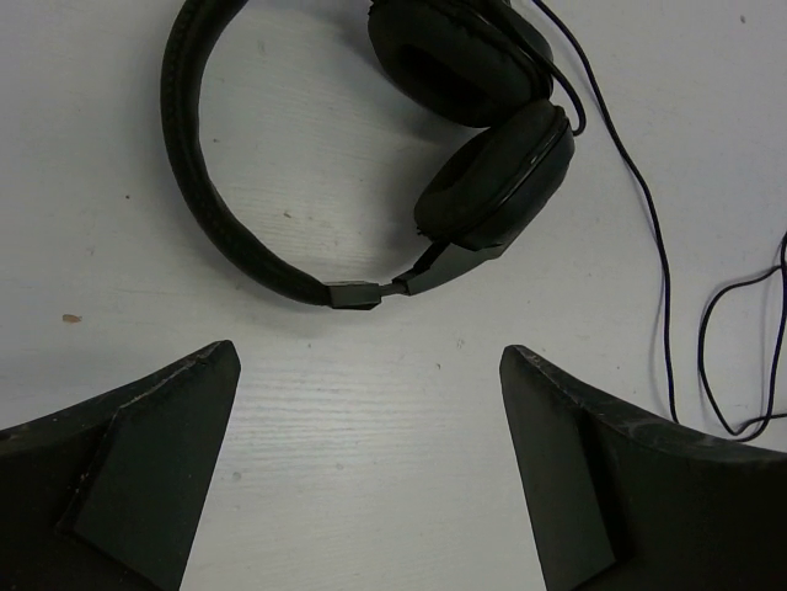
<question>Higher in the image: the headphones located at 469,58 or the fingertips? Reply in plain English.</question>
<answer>The headphones located at 469,58 is higher in the image.</answer>
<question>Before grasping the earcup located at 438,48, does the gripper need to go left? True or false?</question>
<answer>false</answer>
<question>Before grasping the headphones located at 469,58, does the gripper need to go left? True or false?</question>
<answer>false</answer>
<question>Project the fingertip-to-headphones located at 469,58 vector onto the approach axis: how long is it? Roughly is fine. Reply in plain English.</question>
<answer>5 inches or so.</answer>
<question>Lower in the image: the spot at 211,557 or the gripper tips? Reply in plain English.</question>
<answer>The spot at 211,557 is lower in the image.</answer>
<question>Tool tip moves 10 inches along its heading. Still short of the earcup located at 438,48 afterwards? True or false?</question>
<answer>false</answer>
